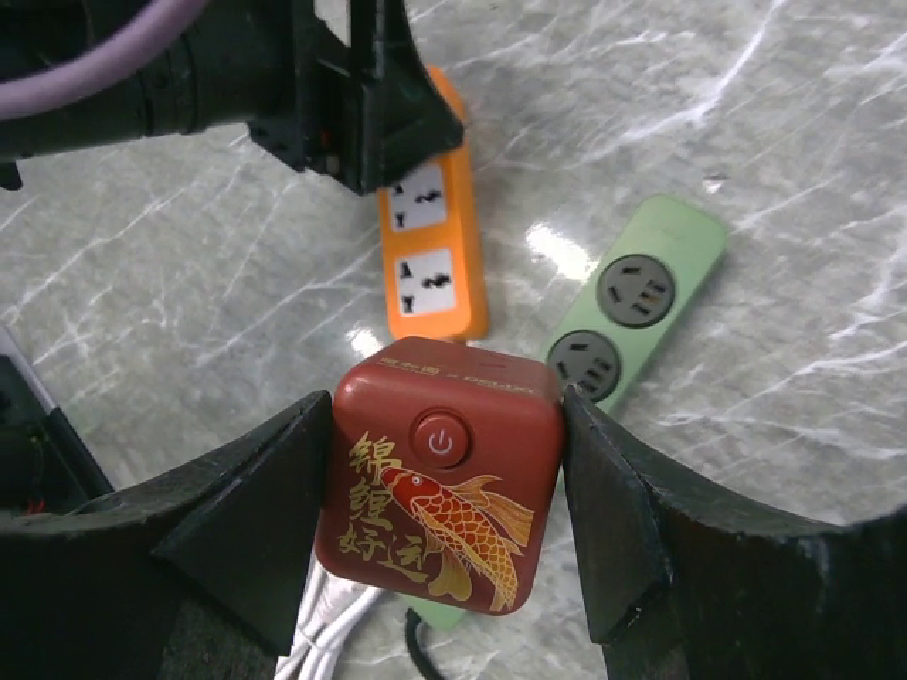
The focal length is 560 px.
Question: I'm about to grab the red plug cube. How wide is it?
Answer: 0.052 metres

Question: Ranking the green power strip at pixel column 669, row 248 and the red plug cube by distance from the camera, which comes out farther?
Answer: The green power strip

